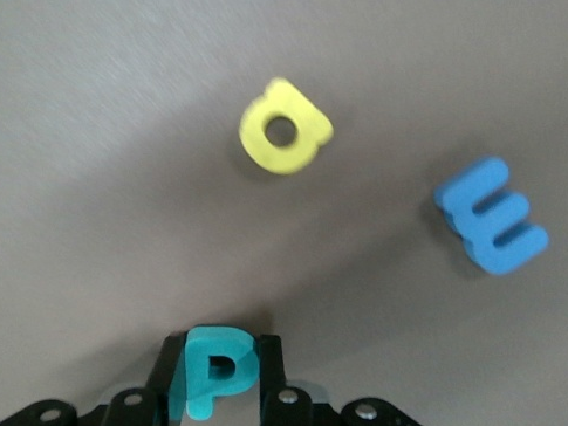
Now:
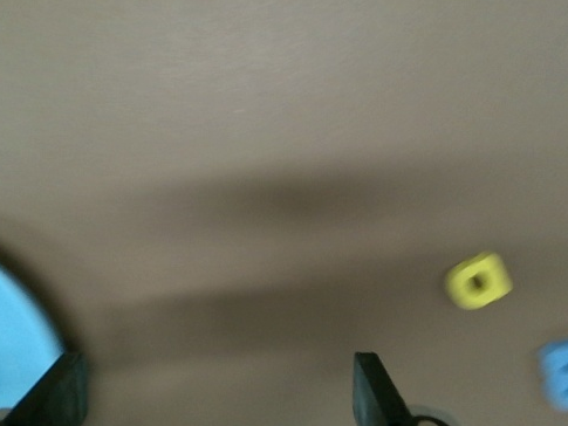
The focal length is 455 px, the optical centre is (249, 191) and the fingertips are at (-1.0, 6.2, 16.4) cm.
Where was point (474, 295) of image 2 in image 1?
[285, 150]
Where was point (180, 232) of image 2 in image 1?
out of view
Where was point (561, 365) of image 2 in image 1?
[470, 208]
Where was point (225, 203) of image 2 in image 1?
out of view
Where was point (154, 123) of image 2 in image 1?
out of view
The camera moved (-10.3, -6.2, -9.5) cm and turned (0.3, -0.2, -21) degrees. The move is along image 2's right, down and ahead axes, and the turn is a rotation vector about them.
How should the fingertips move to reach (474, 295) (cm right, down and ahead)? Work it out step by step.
In image 1: (285, 150)
Lens distortion: small
Corrected for the turn = (285, 150) rotated by (-0.3, 0.2, 21) degrees = (298, 168)
Parallax in x = 298 - 474 = -176 px
Pixels from centre = 298 - 249 = 49 px
Depth = (focal length * move right - pixels from centre * move ahead) / parallax = (455 * (-10.3) - 49 * (-9.5)) / (-176) = (-4686.5 - (-465.5)) / (-176) = -4221 / (-176) = 24.0 cm
Right of the camera: about 12.0 cm
Down from the camera: about 5.6 cm
Offset = (right, down, depth) - fingertips = (12.0, 5.6, 24.0) - (-1.0, 6.2, 16.4) = (13.0, -0.6, 7.6) cm
If I closed now, would that point be between the fingertips? no
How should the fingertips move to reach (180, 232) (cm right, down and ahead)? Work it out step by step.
In image 1: out of view, so can't triangulate
Depth: about 24.5 cm
Right of the camera = (x - centre x) * depth / focal length = (180 - 249) * 24.5 / 455 = -3.7 cm
Down from the camera = (y - centre y) * depth / focal length = (232 - 191) * 24.5 / 455 = 2.2 cm
Offset = (right, down, depth) - fingertips = (-3.7, 2.2, 24.5) - (-1.0, 6.2, 16.4) = (-2.7, -4.0, 8.1) cm
If I closed now, would that point be between the fingertips? no
